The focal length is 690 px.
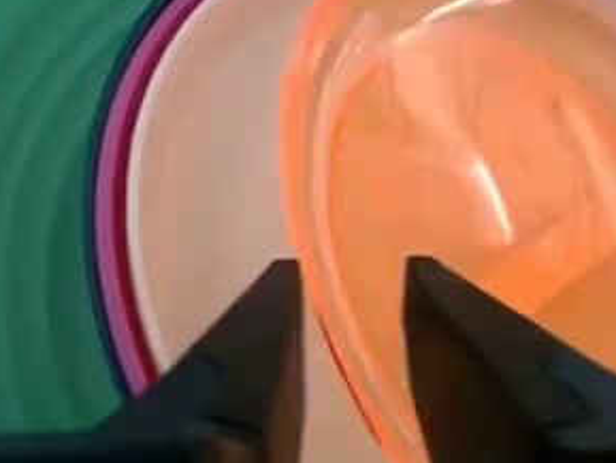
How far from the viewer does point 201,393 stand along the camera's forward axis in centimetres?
6.5

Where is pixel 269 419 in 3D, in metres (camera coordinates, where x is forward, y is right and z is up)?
(0.064, -0.004, -0.017)

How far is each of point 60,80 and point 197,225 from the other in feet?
0.169

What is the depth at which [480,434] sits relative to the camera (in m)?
0.077

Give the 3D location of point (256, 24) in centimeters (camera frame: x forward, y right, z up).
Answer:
(16.3, -1.2, 5.0)

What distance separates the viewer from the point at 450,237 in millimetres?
173

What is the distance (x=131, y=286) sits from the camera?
12.8 centimetres

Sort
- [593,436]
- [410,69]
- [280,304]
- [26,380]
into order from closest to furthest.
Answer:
1. [593,436]
2. [280,304]
3. [26,380]
4. [410,69]

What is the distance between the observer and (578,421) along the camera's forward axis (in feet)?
0.205

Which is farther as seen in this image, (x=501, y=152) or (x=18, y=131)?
(x=501, y=152)

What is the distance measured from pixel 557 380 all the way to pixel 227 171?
10.1 cm

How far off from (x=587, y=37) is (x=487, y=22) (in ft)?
0.096

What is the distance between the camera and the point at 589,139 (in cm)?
19.0

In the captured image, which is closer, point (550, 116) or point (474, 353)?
point (474, 353)

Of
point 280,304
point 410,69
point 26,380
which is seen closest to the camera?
point 280,304

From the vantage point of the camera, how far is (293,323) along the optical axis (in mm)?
84

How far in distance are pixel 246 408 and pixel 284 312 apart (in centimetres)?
2.3

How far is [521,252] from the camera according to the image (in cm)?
17.6

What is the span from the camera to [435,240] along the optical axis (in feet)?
0.562

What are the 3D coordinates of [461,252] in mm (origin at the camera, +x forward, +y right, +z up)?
(172, 37, -5)

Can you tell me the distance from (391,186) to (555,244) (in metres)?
0.045

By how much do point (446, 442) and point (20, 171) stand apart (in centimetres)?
11.2

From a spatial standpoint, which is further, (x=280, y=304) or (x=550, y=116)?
(x=550, y=116)
